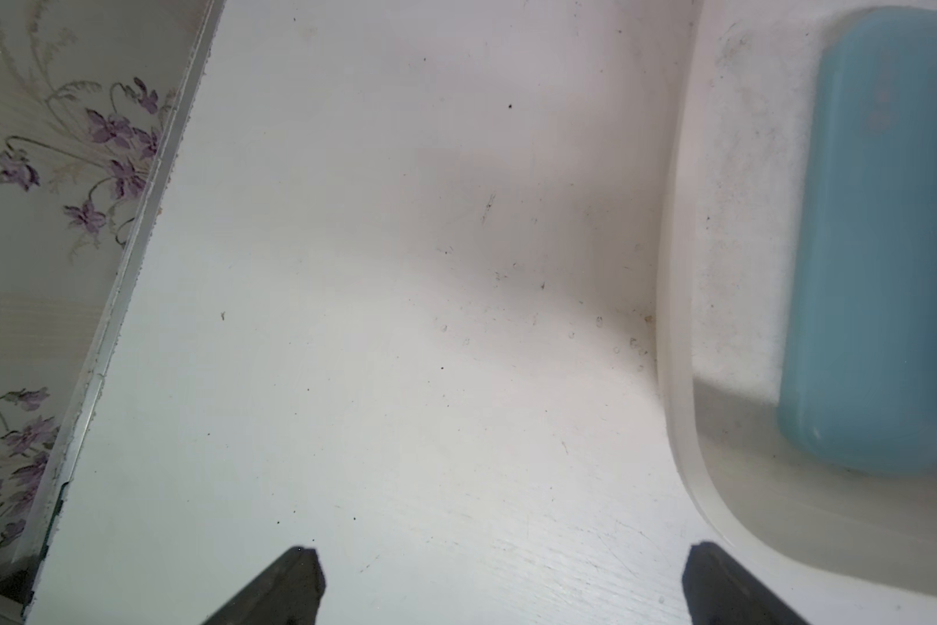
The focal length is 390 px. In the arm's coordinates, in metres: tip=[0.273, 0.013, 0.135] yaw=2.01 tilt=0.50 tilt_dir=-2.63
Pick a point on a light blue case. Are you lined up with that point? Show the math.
Light blue case: at (906, 73)
Going straight down, the gripper lands at: (514, 443)
Gap right in the image ≈ 0.203 m
Gap up in the image ≈ 0.182 m
Image right, in the arm's axes = (cos(yaw), sin(yaw)) = (cos(2.01), sin(2.01)) = (-0.425, 0.905)
Image up, in the arm's axes = (-sin(yaw), cos(yaw)) = (-0.905, -0.425)
Move = gap right × image right + gap up × image up = 0.203 × (-0.425, 0.905) + 0.182 × (-0.905, -0.425) = (-0.251, 0.106) m
Target = tip + move = (0.273, 0.013) + (-0.251, 0.106) = (0.022, 0.119) m
Length of the move = √((-0.251)² + 0.106²) = 0.272 m
Lined up (within 0.02 m)? 0.272 ≥ 0.02, so no
